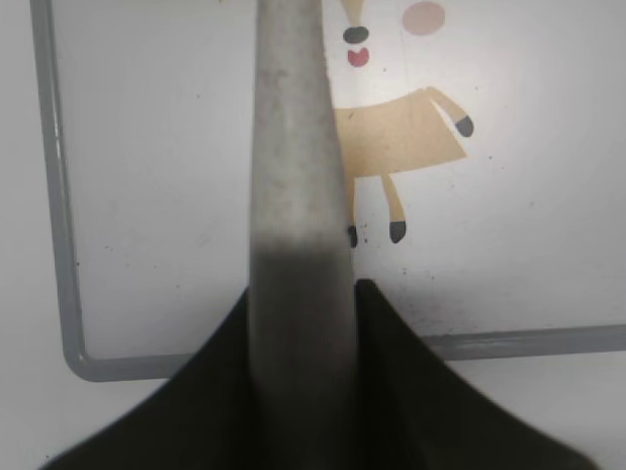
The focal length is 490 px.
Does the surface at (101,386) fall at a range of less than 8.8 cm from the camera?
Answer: No.
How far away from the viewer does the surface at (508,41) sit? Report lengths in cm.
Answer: Around 15.0 cm.
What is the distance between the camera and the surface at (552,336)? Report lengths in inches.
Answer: Around 6.0 in.
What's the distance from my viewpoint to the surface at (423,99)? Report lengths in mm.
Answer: Around 155 mm.
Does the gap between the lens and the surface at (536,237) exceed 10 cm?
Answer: Yes.
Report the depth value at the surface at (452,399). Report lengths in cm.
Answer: Around 7.3 cm.
